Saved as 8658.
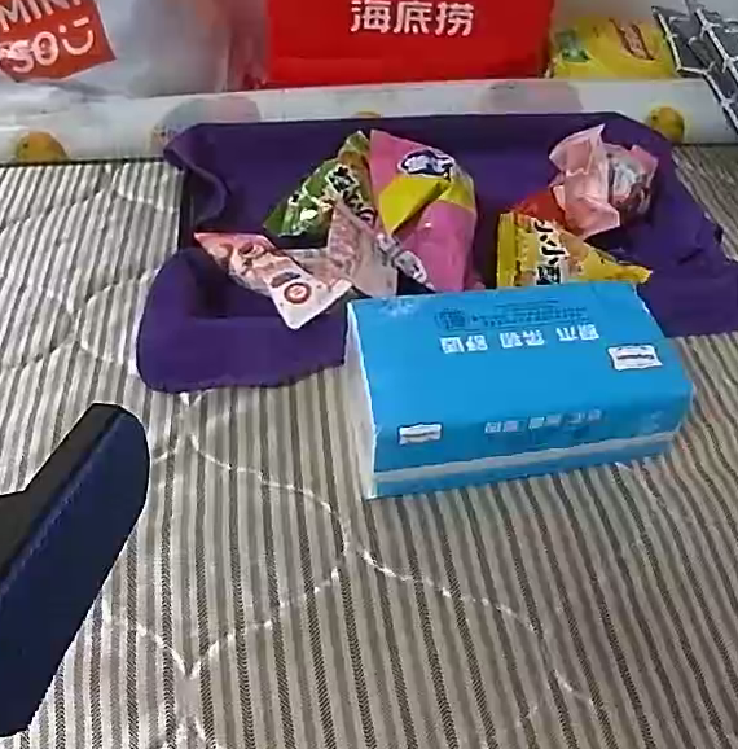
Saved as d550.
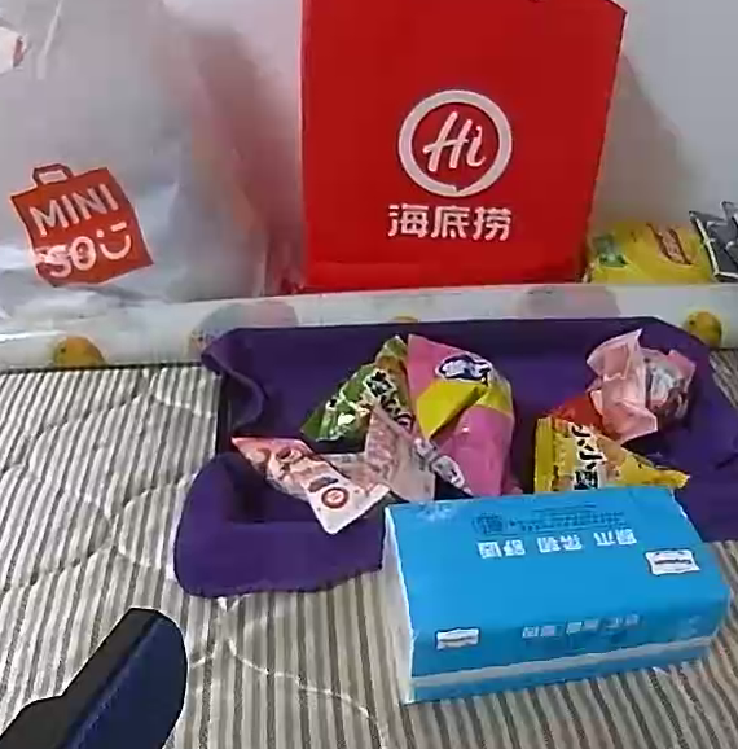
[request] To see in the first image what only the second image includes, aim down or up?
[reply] up
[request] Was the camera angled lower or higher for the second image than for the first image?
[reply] higher
